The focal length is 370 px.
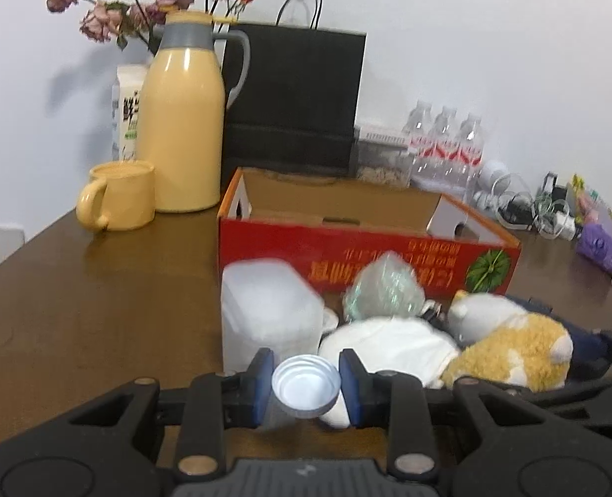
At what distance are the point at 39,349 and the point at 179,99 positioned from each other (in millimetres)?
382

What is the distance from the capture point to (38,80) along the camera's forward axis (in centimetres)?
64.4

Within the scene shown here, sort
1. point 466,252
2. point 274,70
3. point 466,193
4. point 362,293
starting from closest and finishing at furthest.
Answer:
point 362,293
point 466,252
point 274,70
point 466,193

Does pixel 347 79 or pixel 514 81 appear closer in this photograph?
pixel 347 79

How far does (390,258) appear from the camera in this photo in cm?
29.9

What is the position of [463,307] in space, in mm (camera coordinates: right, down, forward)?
(125, 46, 273)

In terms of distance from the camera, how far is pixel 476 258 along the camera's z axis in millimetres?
362

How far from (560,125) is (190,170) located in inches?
35.33

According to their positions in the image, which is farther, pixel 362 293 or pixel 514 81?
pixel 514 81

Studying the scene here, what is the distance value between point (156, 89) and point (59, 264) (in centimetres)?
27.8

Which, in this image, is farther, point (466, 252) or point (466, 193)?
point (466, 193)

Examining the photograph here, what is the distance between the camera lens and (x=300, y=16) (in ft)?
2.164

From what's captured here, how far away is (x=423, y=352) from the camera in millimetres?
237

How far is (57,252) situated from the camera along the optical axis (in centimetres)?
37.3

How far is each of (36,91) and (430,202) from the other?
900 millimetres

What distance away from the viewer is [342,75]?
61.1 centimetres

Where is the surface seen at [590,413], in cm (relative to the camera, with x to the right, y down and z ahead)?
(11.9, 6.7, 10.9)

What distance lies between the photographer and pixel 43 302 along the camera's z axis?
0.922 feet

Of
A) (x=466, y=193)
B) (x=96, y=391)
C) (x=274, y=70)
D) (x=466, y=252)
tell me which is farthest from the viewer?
(x=466, y=193)

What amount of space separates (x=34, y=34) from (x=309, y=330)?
956 millimetres

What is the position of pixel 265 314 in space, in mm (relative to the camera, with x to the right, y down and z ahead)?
(-20, 32, 177)

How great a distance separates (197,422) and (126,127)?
60.7 cm

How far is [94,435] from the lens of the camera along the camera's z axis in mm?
59
